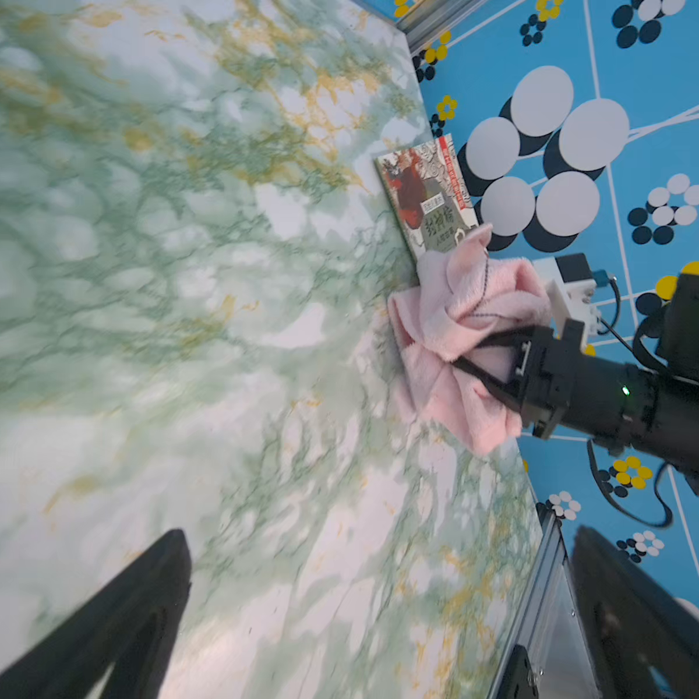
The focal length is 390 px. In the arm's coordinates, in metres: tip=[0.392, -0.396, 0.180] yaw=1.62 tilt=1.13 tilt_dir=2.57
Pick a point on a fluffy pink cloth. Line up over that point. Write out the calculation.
Fluffy pink cloth: pixel (476, 295)
Where the gripper would land: (120, 519)
Gap right in the image ≈ 0.195 m
Gap up in the image ≈ 0.150 m
Image right, in the arm's axes = (cos(yaw), sin(yaw)) = (cos(1.62), sin(1.62)) = (-0.049, 0.999)
Image up, in the arm's axes = (-sin(yaw), cos(yaw)) = (-0.999, -0.049)
Move = gap right · image right + gap up · image up = 0.195 · (-0.049, 0.999) + 0.150 · (-0.999, -0.049) = (-0.159, 0.187) m
Target = tip + move = (0.392, -0.396) + (-0.159, 0.187) = (0.233, -0.209) m
Length of the move = √((-0.159)² + 0.187²) = 0.245 m
Lined up before the move (within 0.02 m)? 0.245 ≥ 0.02, so no
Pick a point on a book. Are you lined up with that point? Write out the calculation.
Book: pixel (422, 176)
Where the gripper would land: (120, 519)
Gap right in the image ≈ 0.247 m
Gap up in the image ≈ 0.335 m
Image right, in the arm's axes = (cos(yaw), sin(yaw)) = (cos(1.62), sin(1.62)) = (-0.049, 0.999)
Image up, in the arm's axes = (-sin(yaw), cos(yaw)) = (-0.999, -0.049)
Move = gap right · image right + gap up · image up = 0.247 · (-0.049, 0.999) + 0.335 · (-0.999, -0.049) = (-0.347, 0.230) m
Target = tip + move = (0.392, -0.396) + (-0.347, 0.230) = (0.045, -0.166) m
Length of the move = √((-0.347)² + 0.230²) = 0.416 m
Lined up (within 0.02 m)? 0.416 ≥ 0.02, so no
